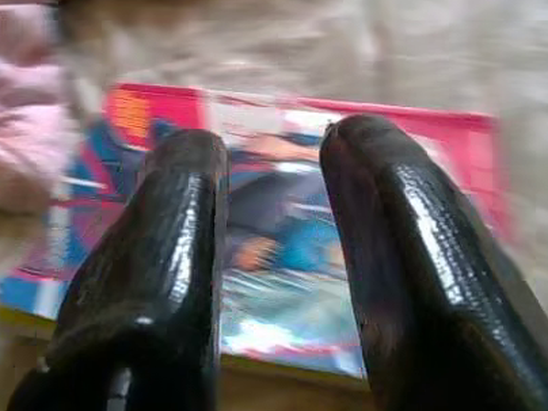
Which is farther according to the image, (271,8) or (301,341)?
(271,8)

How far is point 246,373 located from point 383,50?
0.631ft

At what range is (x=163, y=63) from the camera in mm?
297

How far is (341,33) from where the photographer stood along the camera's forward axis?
12.14 inches

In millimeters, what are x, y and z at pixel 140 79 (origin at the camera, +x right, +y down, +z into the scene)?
(-73, -69, 288)

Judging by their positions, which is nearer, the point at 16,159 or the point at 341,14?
the point at 16,159

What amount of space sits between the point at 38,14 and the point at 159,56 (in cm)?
6.8

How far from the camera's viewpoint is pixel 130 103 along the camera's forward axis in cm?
26.5

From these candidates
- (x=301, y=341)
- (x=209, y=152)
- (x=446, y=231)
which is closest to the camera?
(x=446, y=231)

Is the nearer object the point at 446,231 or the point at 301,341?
the point at 446,231

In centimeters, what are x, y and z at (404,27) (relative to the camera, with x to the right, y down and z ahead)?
(7.6, -10.4, 30.9)

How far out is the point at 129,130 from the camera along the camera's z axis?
0.836 feet

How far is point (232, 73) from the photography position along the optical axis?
28.9 centimetres

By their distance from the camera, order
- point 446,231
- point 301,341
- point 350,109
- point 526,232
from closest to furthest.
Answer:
point 446,231 < point 301,341 < point 526,232 < point 350,109

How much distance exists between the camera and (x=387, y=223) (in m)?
0.07

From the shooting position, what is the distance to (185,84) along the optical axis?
28.5 centimetres

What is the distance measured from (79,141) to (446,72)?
0.630 feet

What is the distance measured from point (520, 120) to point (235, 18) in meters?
0.17

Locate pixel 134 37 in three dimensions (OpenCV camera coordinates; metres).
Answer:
(-0.082, -0.099, 0.311)

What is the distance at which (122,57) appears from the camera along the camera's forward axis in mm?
300

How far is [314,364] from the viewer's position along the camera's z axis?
0.604 ft

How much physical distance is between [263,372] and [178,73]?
17.1 cm

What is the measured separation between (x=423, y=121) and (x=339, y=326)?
0.12 metres
